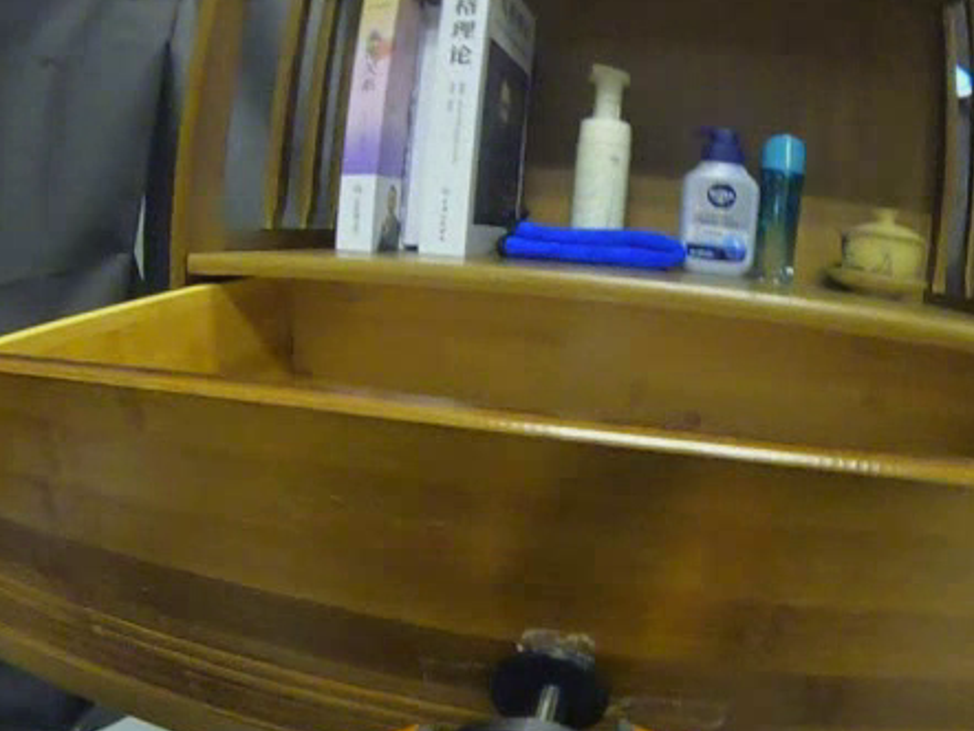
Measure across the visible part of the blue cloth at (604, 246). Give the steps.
Real span ≈ 13.5 cm
Opposite edges: (504, 238), (684, 253)
Apparent span = √((684 - 504)² + (253 - 238)²) = 181 px
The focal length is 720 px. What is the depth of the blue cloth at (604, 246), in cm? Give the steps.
Depth = focal length × real span / apparent span = 720 × 13.5 / 181 = 53.7 cm
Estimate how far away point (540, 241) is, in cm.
51.4
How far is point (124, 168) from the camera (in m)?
0.784
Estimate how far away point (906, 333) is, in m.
0.322
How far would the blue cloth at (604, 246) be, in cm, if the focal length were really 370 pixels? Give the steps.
Depth = focal length × real span / apparent span = 370 × 13.5 / 181 = 27.6 cm
